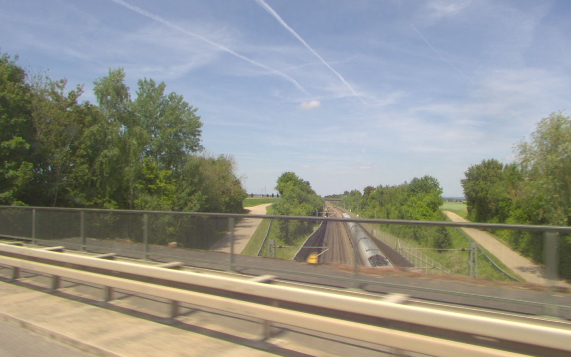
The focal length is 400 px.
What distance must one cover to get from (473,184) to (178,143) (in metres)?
43.5

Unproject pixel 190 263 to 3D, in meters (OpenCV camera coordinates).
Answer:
(-1.87, 1.62, 8.00)

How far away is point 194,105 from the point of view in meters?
48.1

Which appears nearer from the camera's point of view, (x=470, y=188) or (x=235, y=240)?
(x=235, y=240)

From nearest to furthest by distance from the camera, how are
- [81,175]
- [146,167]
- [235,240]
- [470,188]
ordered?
[235,240]
[81,175]
[146,167]
[470,188]

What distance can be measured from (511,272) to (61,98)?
35.9 m

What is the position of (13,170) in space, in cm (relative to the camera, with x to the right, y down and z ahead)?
(-1248, -34, 1941)

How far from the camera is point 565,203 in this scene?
2721cm

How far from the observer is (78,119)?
26592 millimetres

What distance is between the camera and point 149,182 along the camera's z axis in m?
40.9

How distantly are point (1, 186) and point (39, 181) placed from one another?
13.5 ft

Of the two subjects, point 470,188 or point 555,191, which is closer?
point 555,191

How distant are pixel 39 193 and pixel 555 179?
33.3m

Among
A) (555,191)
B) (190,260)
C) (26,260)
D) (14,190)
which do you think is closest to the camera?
(26,260)

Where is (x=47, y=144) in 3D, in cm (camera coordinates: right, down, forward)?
(-1338, -184, 2365)

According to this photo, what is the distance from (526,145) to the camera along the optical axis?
93.7 ft

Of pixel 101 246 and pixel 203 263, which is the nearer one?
pixel 203 263

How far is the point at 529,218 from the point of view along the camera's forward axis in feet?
136

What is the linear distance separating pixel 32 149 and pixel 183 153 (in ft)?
79.6

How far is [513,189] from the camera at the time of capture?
4414 cm

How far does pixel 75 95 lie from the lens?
26.7 m

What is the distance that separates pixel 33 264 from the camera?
18.9 ft

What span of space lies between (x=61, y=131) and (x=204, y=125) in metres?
22.2
